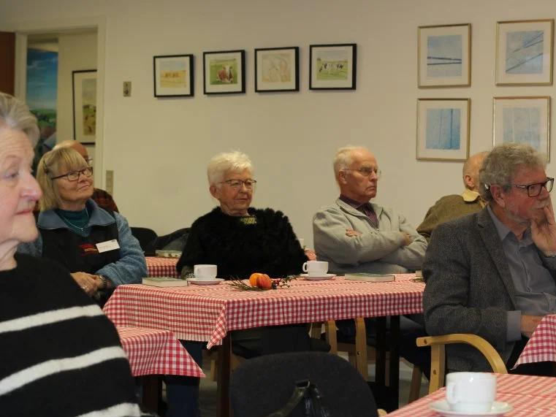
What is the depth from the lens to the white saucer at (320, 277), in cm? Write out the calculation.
Edges: (301, 276), (336, 276)
Real size across the line of sight ≈ 16.6 cm
Size in the image = 336 - 301 = 35 px
Focal length ≈ 1040 px
Distance = focal length * real size / size in the image = 1040 * 16.6 / 35 = 493.3 cm
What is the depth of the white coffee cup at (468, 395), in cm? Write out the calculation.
Edges: (445, 391), (496, 391)
Real size across the line of sight ≈ 9.5 cm
Size in the image = 496 - 445 = 51 px
Distance = focal length * real size / size in the image = 1040 * 9.5 / 51 = 193.7 cm
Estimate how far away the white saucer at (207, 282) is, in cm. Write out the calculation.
Edges: (186, 280), (223, 280)
Real size across the line of sight ≈ 16.5 cm
Size in the image = 223 - 186 = 37 px
Distance = focal length * real size / size in the image = 1040 * 16.5 / 37 = 463.8 cm
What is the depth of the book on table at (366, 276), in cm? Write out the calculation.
Edges: (343, 276), (395, 278)
Real size across the line of sight ≈ 25.2 cm
Size in the image = sqrt((395 - 343)^2 + (278 - 276)^2) = 52 px
Distance = focal length * real size / size in the image = 1040 * 25.2 / 52 = 504.0 cm
